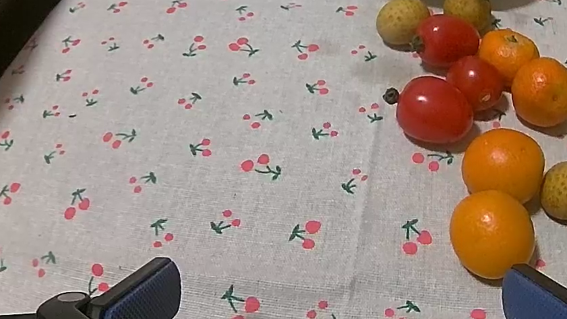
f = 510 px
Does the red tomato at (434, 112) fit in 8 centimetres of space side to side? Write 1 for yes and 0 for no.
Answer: 1
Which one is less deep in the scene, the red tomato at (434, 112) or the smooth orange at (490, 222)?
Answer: The smooth orange, I think.
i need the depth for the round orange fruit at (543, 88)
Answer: Around 22.6 centimetres.
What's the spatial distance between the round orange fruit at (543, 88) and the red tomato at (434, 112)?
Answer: My estimate is 5.6 centimetres.
